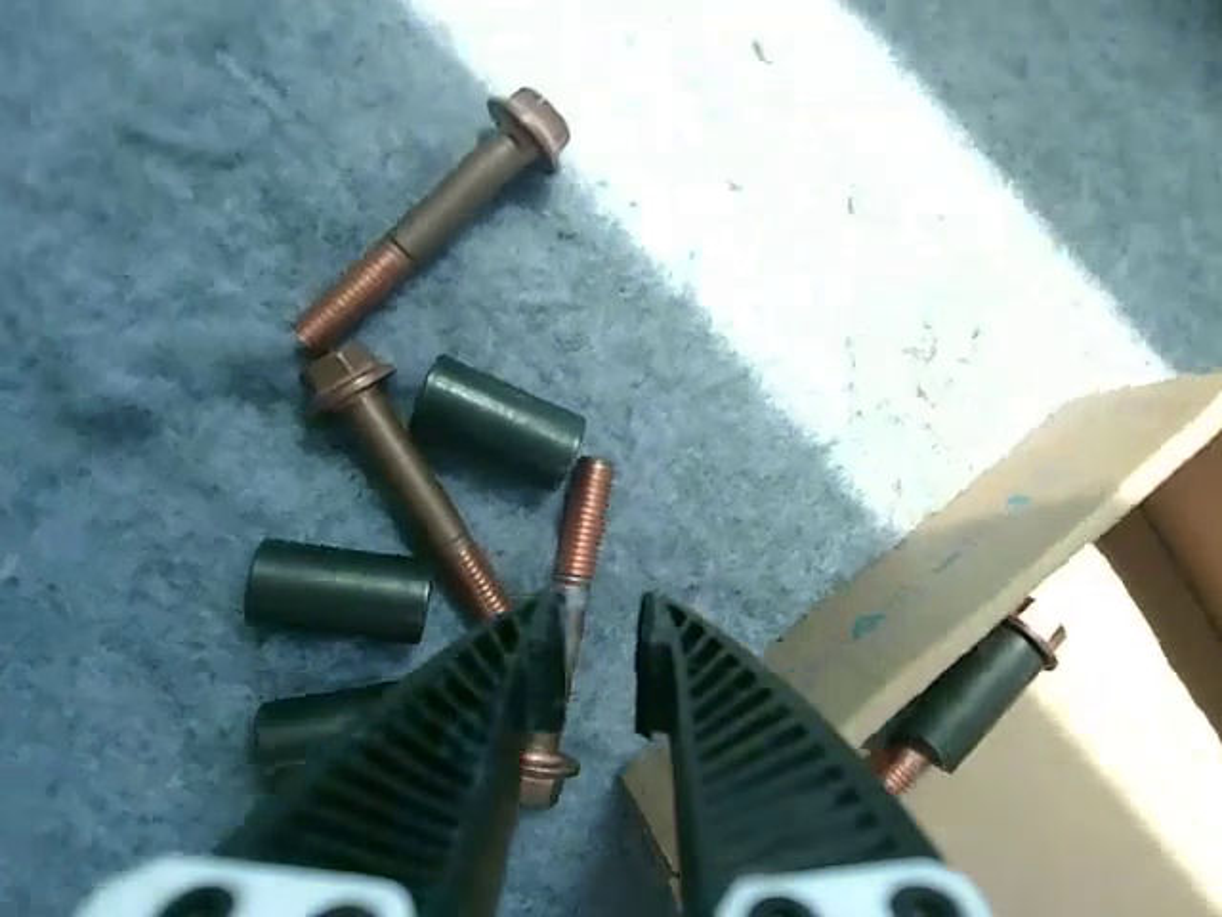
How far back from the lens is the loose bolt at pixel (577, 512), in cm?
approx. 19.1 centimeters
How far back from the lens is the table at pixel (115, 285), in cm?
approx. 17.7 centimeters
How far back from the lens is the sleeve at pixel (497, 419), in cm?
approx. 17.9 centimeters
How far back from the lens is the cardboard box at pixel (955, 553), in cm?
approx. 18.9 centimeters
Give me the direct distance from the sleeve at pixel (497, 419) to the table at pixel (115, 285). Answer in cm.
approx. 8.2 centimeters
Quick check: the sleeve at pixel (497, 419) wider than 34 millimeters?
no
